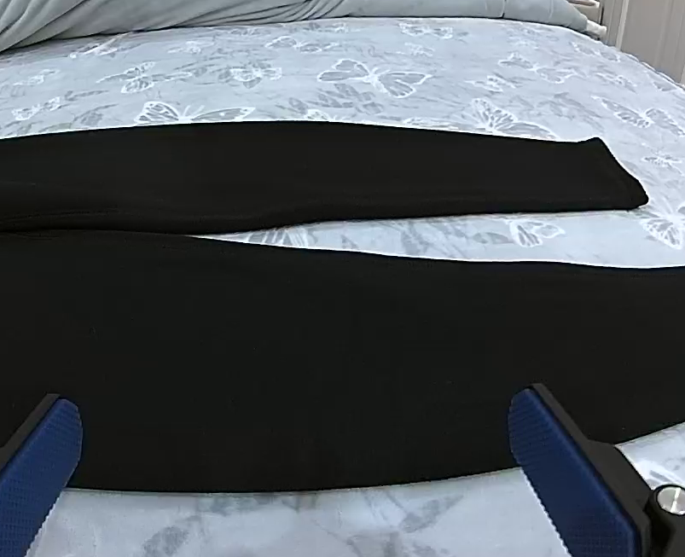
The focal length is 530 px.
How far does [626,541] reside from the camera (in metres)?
0.068

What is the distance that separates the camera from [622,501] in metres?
0.074

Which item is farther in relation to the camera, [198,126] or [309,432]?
[198,126]

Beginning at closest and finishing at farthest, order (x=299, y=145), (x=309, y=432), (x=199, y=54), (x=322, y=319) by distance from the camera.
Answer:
(x=309, y=432)
(x=322, y=319)
(x=299, y=145)
(x=199, y=54)

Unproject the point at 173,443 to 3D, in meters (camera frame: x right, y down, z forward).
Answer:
(-0.075, 0.076, 0.221)

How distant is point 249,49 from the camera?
0.729 meters

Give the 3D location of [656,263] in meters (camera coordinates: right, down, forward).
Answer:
(0.239, -0.007, 0.349)

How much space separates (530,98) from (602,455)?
2.030 feet

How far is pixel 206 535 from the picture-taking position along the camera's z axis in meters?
0.194

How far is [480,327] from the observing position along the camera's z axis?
287mm

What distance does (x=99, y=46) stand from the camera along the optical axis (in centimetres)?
77.8

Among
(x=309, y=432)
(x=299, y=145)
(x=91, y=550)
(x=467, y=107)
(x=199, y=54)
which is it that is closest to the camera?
(x=91, y=550)

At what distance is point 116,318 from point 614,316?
0.970 ft

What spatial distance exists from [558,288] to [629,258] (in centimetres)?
9.2

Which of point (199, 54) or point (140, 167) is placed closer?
point (140, 167)

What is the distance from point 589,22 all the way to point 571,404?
3.754 feet

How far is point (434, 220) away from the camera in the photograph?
38.2cm

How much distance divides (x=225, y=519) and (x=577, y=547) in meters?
0.158

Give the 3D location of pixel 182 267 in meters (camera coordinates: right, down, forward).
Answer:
(-0.098, -0.006, 0.311)

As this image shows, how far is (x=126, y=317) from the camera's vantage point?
27.6cm

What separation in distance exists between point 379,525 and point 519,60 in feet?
2.533

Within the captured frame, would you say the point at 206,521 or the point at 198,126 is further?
the point at 198,126

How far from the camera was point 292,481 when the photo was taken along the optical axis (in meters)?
0.214
